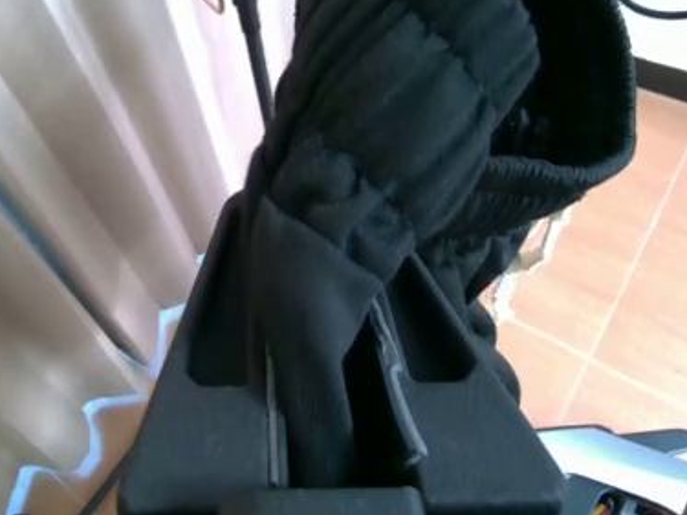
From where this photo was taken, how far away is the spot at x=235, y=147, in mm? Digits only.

1291

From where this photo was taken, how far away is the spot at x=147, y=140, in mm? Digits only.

1080

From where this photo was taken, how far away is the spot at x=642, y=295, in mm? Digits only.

1358

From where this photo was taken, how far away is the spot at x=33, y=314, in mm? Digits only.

980

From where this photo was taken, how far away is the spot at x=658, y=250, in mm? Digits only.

1415

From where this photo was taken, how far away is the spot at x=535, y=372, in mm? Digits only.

1283

